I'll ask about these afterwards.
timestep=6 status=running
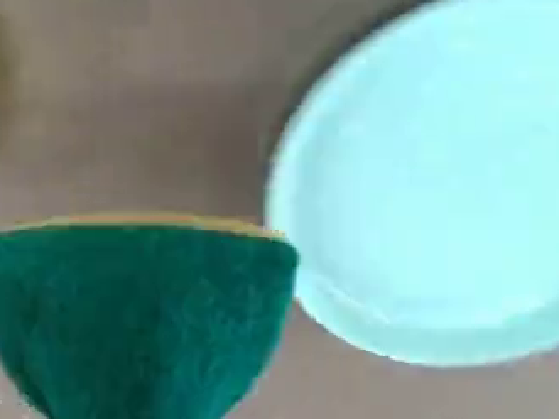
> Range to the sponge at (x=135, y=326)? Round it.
Maybe 11 cm.
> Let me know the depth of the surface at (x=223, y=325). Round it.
12 cm or so.
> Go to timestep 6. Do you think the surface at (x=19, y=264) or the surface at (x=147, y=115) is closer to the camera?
The closer one is the surface at (x=19, y=264).
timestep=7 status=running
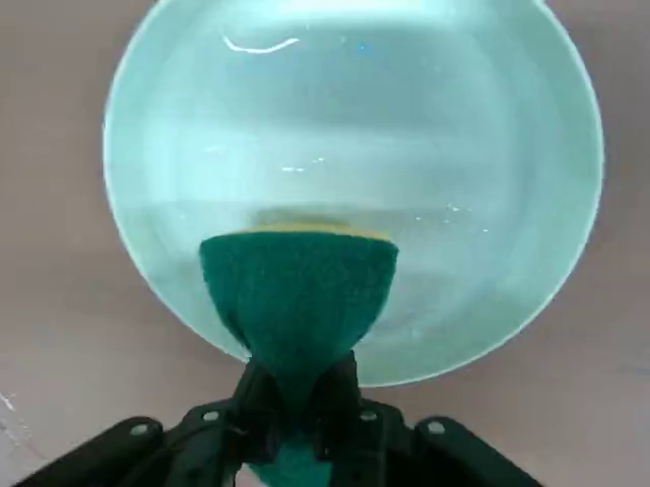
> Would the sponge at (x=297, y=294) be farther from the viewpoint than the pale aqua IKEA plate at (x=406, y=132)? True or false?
False.
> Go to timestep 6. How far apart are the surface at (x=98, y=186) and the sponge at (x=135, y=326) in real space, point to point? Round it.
It's about 19 cm.
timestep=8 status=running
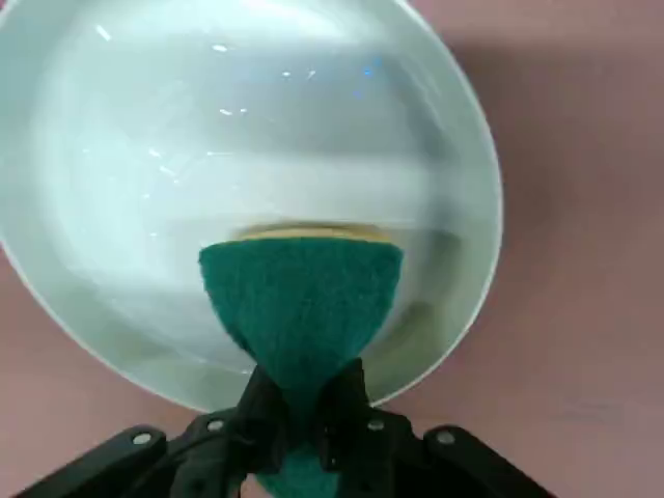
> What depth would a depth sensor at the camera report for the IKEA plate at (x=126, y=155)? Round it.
Maybe 15 cm.
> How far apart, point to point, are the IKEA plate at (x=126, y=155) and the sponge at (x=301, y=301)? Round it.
I'd say 9 cm.
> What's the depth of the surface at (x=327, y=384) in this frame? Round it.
It's about 13 cm away.
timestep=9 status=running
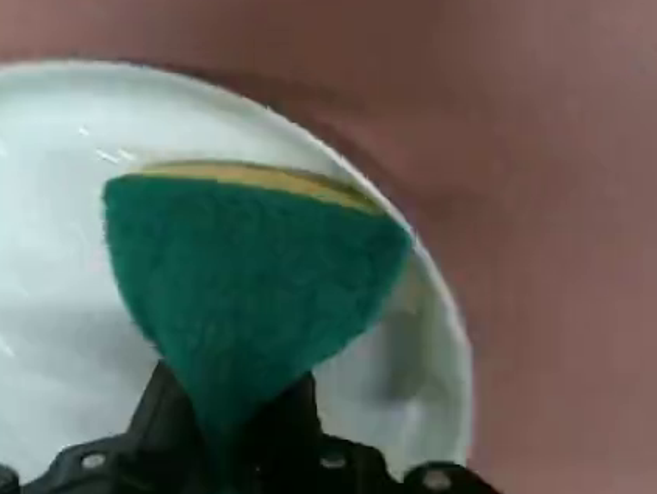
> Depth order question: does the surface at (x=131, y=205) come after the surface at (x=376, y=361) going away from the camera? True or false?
False.
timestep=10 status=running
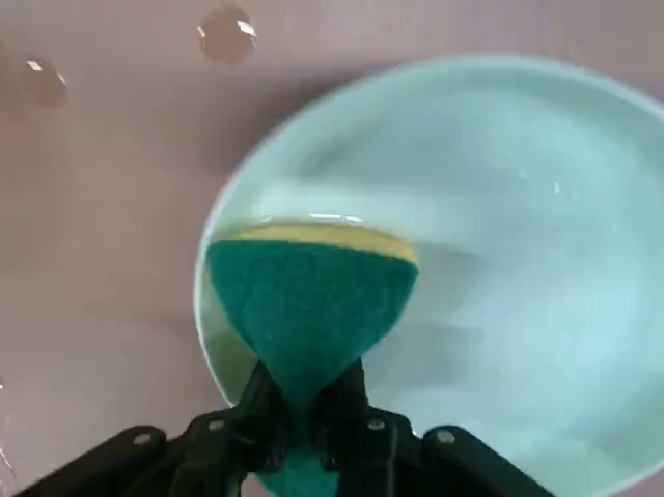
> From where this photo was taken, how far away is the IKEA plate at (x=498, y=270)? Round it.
Somewhere near 14 cm.
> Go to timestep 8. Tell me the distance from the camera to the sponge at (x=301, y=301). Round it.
Around 13 cm.
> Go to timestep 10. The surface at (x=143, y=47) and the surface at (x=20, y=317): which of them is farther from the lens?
The surface at (x=20, y=317) is further.
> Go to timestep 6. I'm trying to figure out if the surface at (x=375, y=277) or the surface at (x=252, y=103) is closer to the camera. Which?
The surface at (x=252, y=103) is closer.
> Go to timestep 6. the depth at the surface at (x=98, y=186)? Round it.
I'd estimate 30 cm.
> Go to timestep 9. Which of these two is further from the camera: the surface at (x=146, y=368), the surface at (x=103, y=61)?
I think the surface at (x=146, y=368).
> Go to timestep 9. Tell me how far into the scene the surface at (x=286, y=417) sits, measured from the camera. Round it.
About 12 cm.
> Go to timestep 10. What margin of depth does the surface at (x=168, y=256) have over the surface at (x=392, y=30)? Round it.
Something like 5 cm.
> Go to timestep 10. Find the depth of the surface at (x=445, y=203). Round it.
The depth is 14 cm.
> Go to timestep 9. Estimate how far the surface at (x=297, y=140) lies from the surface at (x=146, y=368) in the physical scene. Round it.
The distance is about 9 cm.
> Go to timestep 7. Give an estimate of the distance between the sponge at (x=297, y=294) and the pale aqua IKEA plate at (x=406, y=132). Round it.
roughly 8 cm
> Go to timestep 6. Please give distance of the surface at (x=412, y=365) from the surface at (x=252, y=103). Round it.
They're about 18 cm apart.
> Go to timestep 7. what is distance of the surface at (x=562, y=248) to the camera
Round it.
I'd say 15 cm.
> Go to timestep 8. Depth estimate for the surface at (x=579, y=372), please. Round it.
Roughly 17 cm from the viewpoint.
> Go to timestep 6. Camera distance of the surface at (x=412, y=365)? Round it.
The camera is 37 cm from the surface at (x=412, y=365).
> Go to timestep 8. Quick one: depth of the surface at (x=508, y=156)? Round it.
It's roughly 14 cm from the lens.
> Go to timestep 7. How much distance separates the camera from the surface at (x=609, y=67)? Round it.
I'd estimate 13 cm.
